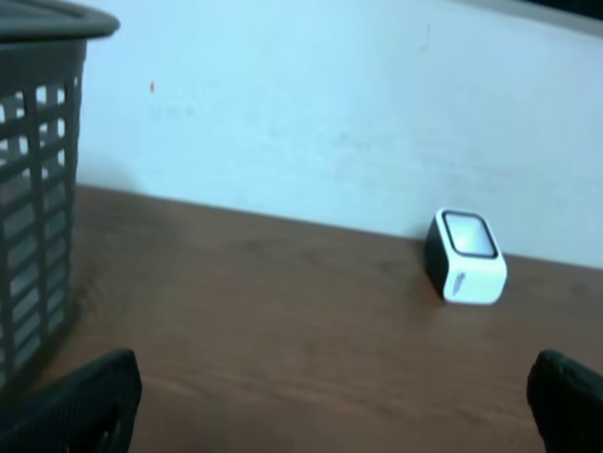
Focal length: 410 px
Robot: what's my move to the basket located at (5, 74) in my own frame, on all axes? Use centimeters. Count right and up and forward as positive.
[-16.3, 5.2, 14.2]
